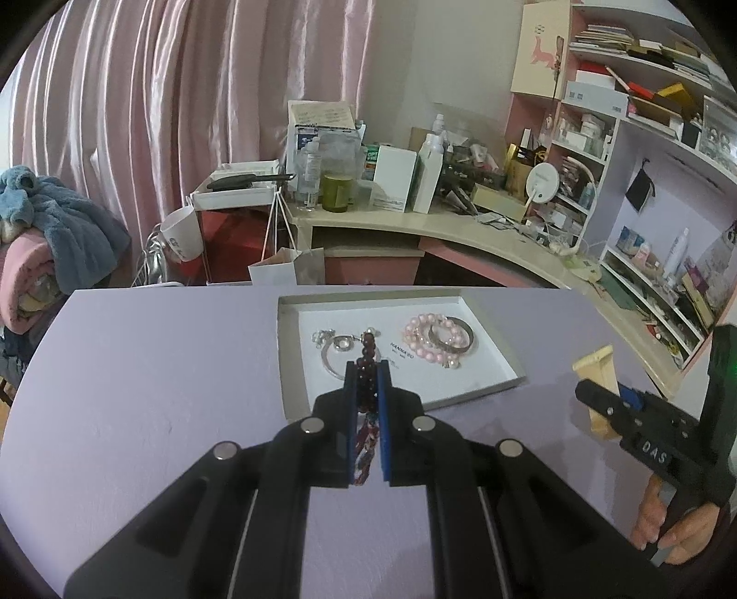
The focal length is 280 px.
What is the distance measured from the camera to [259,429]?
0.249 m

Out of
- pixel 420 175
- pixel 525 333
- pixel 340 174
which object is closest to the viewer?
pixel 525 333

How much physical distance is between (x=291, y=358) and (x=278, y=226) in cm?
42.8

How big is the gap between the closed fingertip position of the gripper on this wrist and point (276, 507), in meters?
0.088

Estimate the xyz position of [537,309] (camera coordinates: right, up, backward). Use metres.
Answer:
(0.338, -0.017, -0.493)

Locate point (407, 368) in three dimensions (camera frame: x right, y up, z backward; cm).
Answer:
(5.0, -8.4, -34.1)

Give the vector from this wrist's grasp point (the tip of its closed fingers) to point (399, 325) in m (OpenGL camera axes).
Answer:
(0.045, 0.000, -0.270)

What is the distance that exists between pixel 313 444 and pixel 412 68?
1.178 metres

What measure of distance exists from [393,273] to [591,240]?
744 mm

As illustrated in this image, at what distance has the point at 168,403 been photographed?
0.242 m

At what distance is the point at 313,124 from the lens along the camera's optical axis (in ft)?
2.240

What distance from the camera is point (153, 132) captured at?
1.973 feet

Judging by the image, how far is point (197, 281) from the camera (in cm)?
67.1

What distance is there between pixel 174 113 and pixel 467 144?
107.6cm

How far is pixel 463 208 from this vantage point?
91.3 cm

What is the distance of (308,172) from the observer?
2.110 ft

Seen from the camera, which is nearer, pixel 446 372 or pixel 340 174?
pixel 446 372

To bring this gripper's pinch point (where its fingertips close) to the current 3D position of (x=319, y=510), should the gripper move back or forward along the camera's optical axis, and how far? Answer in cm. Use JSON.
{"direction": "forward", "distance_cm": 6.5}

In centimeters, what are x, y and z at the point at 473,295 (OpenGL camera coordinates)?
(19.3, 1.0, -49.4)

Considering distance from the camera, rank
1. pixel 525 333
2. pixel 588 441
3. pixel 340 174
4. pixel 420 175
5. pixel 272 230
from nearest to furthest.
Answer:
1. pixel 588 441
2. pixel 525 333
3. pixel 272 230
4. pixel 340 174
5. pixel 420 175

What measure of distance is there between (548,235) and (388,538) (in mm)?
1044

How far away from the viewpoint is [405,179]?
0.755m

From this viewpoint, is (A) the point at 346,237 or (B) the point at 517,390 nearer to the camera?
(B) the point at 517,390

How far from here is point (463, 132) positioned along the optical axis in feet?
3.160

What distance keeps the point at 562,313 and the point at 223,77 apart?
117.7 centimetres

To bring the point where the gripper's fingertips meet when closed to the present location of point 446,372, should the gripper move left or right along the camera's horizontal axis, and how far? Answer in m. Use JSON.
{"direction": "right", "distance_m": 0.101}

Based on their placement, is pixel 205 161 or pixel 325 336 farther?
pixel 205 161
